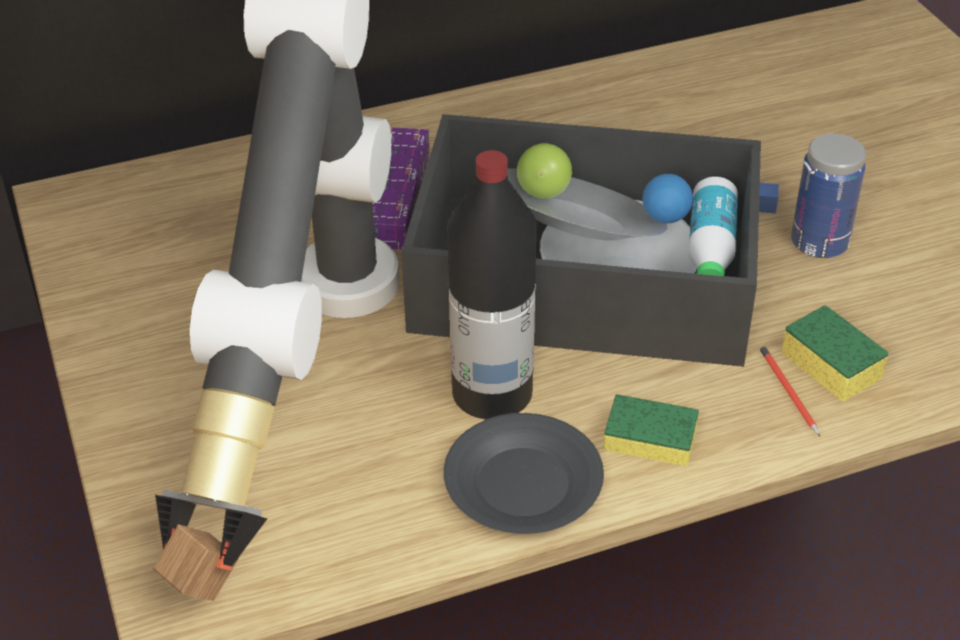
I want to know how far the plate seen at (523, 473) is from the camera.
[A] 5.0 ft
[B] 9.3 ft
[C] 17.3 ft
[A] 5.0 ft
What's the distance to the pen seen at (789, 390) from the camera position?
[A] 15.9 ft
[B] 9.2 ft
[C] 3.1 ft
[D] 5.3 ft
[D] 5.3 ft
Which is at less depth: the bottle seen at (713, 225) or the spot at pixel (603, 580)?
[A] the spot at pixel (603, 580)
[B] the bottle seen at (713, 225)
[B] the bottle seen at (713, 225)
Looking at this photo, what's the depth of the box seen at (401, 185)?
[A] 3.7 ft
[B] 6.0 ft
[B] 6.0 ft
